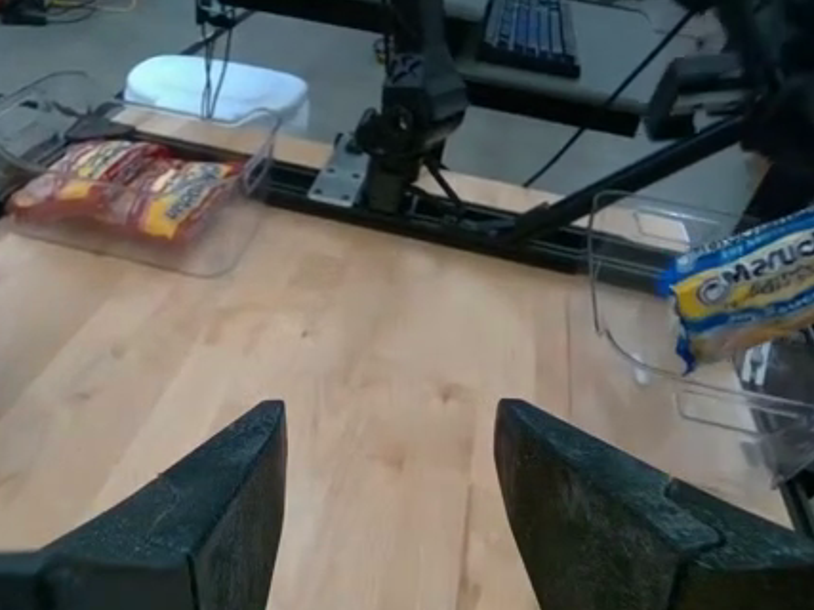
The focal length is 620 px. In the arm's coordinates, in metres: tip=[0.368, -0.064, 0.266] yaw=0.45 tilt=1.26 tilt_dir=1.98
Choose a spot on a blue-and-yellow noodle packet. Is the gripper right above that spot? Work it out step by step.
Blue-and-yellow noodle packet: pixel (782, 277)
Going straight down, the gripper lands: below the picture
Error right in the picture ≈ 0.248 m
Error up in the picture ≈ 0.212 m
Picture right, in the arm's axes = (cos(yaw), sin(yaw)) = (cos(0.45), sin(0.45)) = (0.900, 0.435)
Picture up, in the arm's axes = (-sin(yaw), cos(yaw)) = (-0.435, 0.900)
Move = error right · picture right + error up · picture up = 0.248 · (0.900, 0.435) + 0.212 · (-0.435, 0.900) = (0.131, 0.299) m
Goal = tip + move = (0.368, -0.064) + (0.131, 0.299) = (0.499, 0.235) m
Distance to move = √(0.131² + 0.299²) = 0.326 m
Lined up (within 0.02 m)? 0.326 ≥ 0.02, so no
